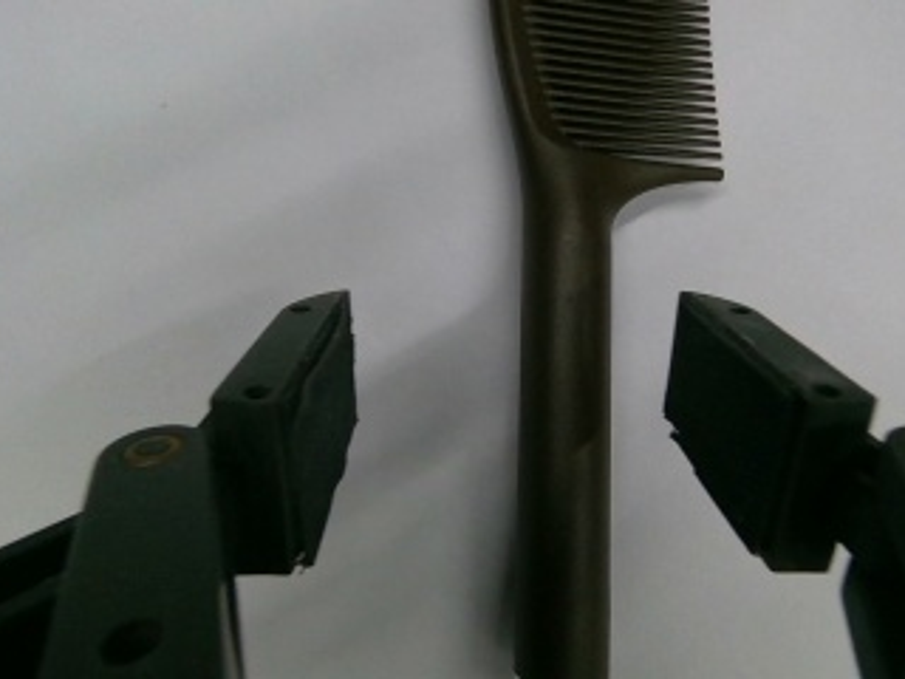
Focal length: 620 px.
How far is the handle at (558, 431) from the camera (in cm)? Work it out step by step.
Real span ~ 1.8 cm
Endpoints: (521, 431), (609, 431)
Apparent span = 609 - 521 = 88 px
Distance from the camera = focal length * real span / apparent span = 620 * 1.8 / 88 = 12.7 cm
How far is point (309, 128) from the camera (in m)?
0.134
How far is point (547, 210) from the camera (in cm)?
12.6
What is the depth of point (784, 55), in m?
0.145
